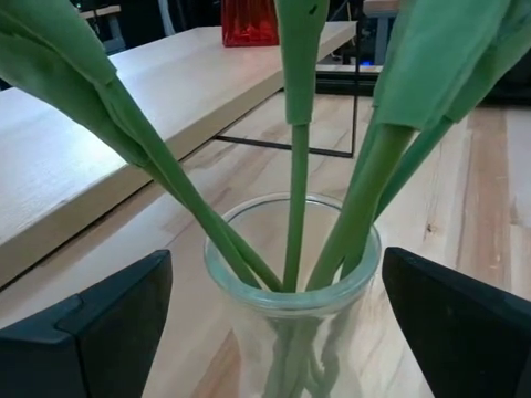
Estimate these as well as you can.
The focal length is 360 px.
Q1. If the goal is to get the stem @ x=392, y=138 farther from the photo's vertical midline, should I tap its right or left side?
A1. Left.

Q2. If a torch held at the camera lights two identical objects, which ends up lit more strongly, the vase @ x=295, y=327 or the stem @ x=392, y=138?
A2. The stem.

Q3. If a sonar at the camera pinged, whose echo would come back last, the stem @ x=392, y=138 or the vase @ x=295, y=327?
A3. The vase.

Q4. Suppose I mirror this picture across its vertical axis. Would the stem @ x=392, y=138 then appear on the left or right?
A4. Left.

